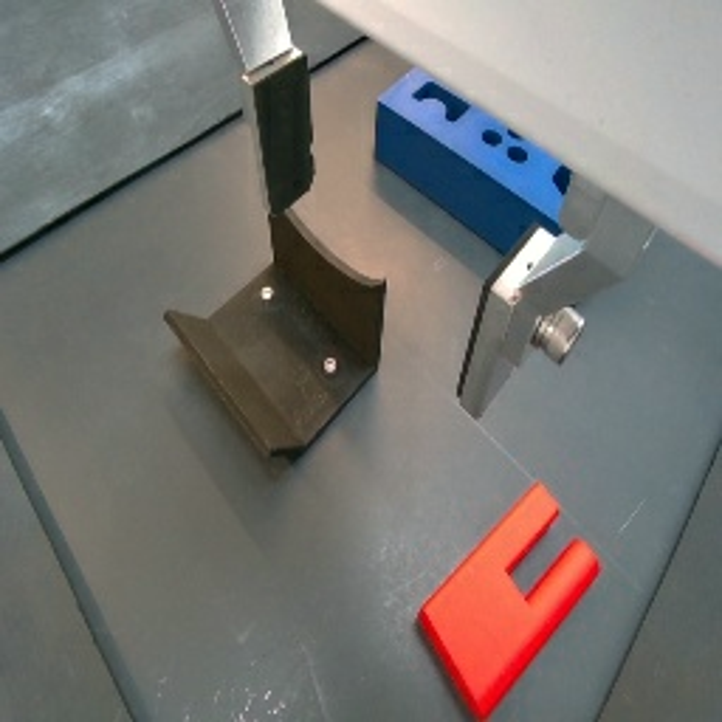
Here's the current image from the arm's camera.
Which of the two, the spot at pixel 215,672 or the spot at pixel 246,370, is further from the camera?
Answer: spot at pixel 246,370
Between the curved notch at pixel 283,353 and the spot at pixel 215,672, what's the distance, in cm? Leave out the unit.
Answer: 16.7
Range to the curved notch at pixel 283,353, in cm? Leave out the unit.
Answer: 34.0
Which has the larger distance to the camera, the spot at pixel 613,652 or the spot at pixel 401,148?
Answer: spot at pixel 401,148
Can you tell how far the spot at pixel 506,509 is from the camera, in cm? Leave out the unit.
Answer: 29.5
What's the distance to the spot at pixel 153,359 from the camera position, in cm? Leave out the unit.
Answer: 34.3
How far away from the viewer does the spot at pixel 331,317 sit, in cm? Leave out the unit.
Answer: 34.7
